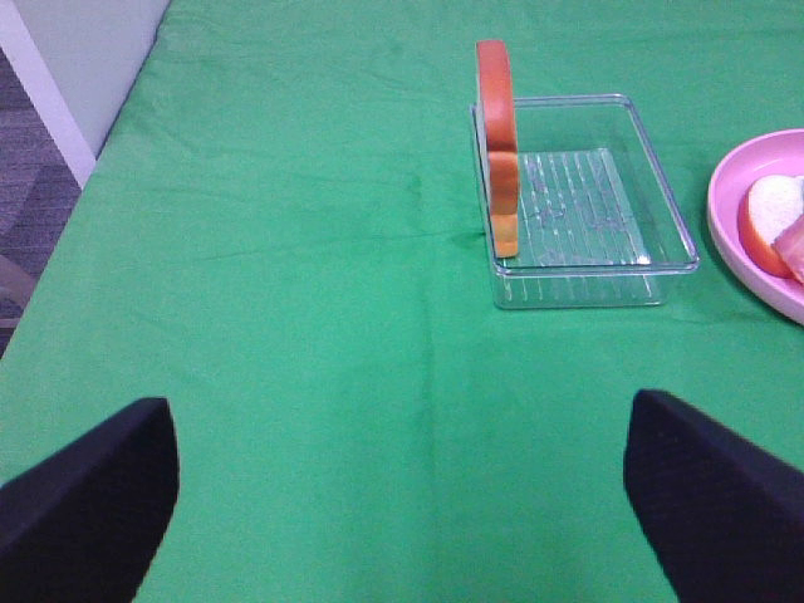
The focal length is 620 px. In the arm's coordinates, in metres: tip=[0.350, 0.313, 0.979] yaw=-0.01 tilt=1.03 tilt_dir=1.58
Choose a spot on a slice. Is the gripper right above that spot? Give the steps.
Slice: pixel (495, 88)
Going straight down, the gripper lands: below the picture
Offset right in the picture ≈ 0.060 m
Offset up in the picture ≈ 0.291 m
Picture right, in the arm's axes = (cos(yaw), sin(yaw)) = (cos(-0.01), sin(-0.01)) = (1.000, -0.010)
Picture up, in the arm's axes = (-sin(yaw), cos(yaw)) = (0.010, 1.000)
Move = offset right · picture right + offset up · picture up = 0.060 · (1.000, -0.010) + 0.291 · (0.010, 1.000) = (0.063, 0.290) m
Goal = tip + move = (0.350, 0.313) + (0.063, 0.290) = (0.413, 0.603) m
Length of the move = √(0.063² + 0.290²) = 0.297 m
Lined up (within 0.02 m)? 0.297 ≥ 0.02, so no
